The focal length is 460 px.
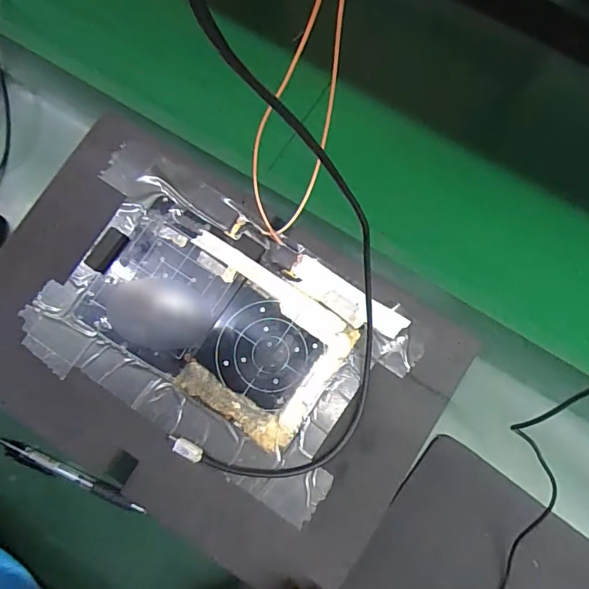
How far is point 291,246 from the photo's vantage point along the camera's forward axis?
1.292 feet

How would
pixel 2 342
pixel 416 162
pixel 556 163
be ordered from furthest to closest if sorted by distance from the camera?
pixel 556 163 > pixel 416 162 > pixel 2 342

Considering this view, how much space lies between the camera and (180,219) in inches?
15.63

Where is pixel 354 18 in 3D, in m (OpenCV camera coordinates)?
(0.071, -0.328, 0.552)

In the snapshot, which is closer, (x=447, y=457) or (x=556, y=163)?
(x=447, y=457)

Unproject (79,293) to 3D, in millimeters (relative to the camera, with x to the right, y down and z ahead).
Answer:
(-180, -1, 385)

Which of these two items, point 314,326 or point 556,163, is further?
point 556,163

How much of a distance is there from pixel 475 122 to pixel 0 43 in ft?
1.816

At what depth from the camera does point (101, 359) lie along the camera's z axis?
378 millimetres

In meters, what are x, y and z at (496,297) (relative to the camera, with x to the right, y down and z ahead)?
(0.183, 0.003, 0.421)

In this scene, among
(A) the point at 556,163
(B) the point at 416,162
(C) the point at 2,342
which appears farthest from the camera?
(A) the point at 556,163

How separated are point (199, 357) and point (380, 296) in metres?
0.159

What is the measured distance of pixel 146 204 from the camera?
1.303 feet

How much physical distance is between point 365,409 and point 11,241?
334 mm

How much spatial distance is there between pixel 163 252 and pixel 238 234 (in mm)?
66

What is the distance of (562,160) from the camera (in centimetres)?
59.3

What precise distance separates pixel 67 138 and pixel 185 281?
0.183 meters

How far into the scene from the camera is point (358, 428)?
37.3cm

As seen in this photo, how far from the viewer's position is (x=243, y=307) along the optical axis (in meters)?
0.388

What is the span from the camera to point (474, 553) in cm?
38.0

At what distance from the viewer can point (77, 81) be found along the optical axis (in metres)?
0.439

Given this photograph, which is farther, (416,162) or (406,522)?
(416,162)

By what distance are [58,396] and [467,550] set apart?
1.174 ft
